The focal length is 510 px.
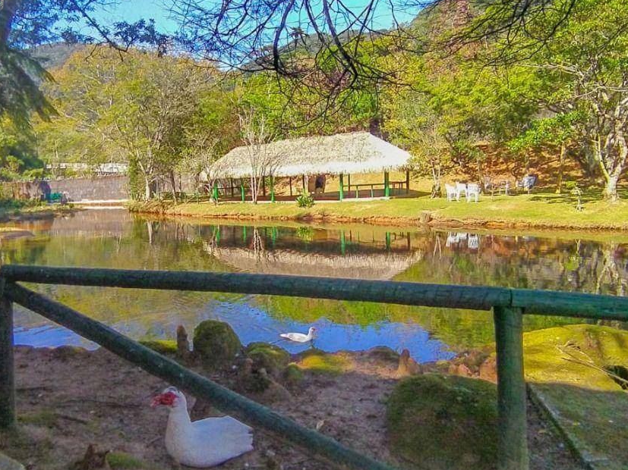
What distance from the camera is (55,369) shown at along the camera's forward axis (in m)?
4.42

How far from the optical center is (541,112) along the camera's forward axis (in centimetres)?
2553

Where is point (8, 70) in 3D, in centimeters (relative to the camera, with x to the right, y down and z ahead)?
(-399, -216, 611)

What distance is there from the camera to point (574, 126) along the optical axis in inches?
899

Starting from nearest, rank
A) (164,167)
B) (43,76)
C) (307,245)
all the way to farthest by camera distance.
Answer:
1. (43,76)
2. (307,245)
3. (164,167)

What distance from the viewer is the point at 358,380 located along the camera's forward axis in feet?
14.6

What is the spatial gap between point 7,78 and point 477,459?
6.82 m

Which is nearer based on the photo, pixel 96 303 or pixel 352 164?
pixel 96 303

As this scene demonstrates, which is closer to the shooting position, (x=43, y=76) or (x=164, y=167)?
(x=43, y=76)

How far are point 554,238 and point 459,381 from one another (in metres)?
17.6

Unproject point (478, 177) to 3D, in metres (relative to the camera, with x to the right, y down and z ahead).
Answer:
(9.14, -3.31, 31.55)

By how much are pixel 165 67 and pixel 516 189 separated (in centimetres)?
2051

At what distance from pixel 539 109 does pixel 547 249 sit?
10.2 meters

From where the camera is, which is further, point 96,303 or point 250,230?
point 250,230

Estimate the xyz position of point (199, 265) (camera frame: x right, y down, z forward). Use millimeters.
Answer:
(-3459, 915, 14840)

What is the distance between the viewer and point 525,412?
173cm

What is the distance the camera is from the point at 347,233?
2235 centimetres

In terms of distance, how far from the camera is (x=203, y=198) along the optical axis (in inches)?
1489

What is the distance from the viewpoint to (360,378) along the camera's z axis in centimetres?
451

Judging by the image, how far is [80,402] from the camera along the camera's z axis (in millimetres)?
3417

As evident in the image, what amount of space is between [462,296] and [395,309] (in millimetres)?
8652

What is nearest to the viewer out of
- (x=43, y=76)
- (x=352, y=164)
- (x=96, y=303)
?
(x=43, y=76)

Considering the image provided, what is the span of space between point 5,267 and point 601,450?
3201 millimetres
